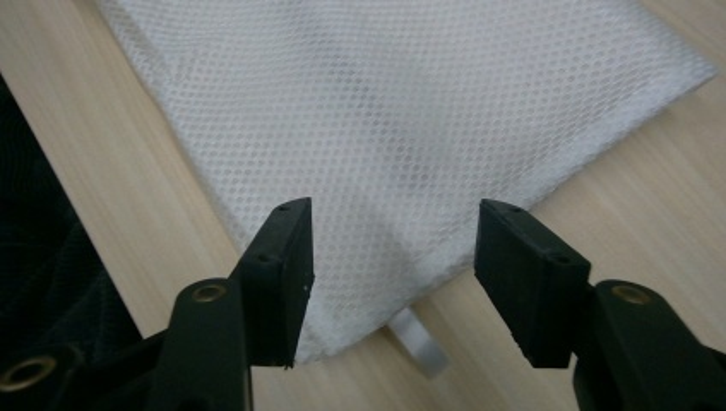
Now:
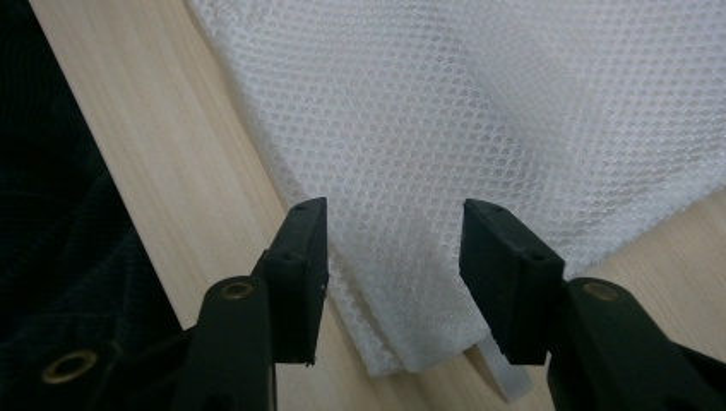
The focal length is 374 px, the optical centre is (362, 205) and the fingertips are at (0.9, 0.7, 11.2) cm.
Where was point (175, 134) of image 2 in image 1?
[131, 179]
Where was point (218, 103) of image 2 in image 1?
[162, 149]
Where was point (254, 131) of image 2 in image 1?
[196, 168]
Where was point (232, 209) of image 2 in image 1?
[181, 236]
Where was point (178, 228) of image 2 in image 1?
[138, 258]
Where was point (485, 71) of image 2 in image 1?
[384, 94]
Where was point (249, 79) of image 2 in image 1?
[182, 126]
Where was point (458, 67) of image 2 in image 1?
[361, 94]
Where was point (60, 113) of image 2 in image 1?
[42, 174]
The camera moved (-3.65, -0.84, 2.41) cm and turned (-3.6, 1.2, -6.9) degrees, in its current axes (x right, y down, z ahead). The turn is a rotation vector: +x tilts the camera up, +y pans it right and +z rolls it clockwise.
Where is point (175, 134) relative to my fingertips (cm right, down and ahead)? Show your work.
Match in image 1: (131, 179)
Lens distortion: small
With the camera's turn undone = (131, 179) rotated by (3.6, -1.2, 6.9) degrees = (124, 126)
Shift in x = 124 - 175 = -51 px
Pixels from centre = 124 - 362 = -238 px
Depth = (focal length × move right - pixels from centre × move ahead) / shift = (374 × (-3.65) - (-238) × 2.41) / (-51) = (-1365.1 - (-573.58)) / (-51) = -791.52 / (-51) = 15.5 cm
Right of the camera = (x - centre x) × depth / focal length = (175 - 362) × 15.5 / 374 = -7.8 cm
Down from the camera = (y - centre y) × depth / focal length = (134 - 205) × 15.5 / 374 = -2.9 cm
Offset = (right, down, depth) - fingertips = (-7.8, -2.9, 15.5) - (0.9, 0.7, 11.2) = (-8.7, -3.6, 4.3) cm
Between the fingers? no
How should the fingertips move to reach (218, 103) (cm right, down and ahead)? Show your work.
Match in image 1: (162, 149)
Lens distortion: small
With the camera's turn undone = (162, 149) rotated by (3.6, -1.2, 6.9) degrees = (159, 99)
Shift in x = 159 - 218 = -59 px
Pixels from centre = 159 - 362 = -203 px
Depth = (focal length × move right - pixels from centre × move ahead) / shift = (374 × (-3.65) - (-203) × 2.41) / (-59) = (-1365.1 - (-489.23)) / (-59) = -875.87 / (-59) = 14.8 cm
Right of the camera = (x - centre x) × depth / focal length = (218 - 362) × 14.8 / 374 = -5.7 cm
Down from the camera = (y - centre y) × depth / focal length = (103 - 205) × 14.8 / 374 = -4.0 cm
Offset = (right, down, depth) - fingertips = (-5.7, -4.0, 14.8) - (0.9, 0.7, 11.2) = (-6.6, -4.7, 3.6) cm
Between the fingers? no
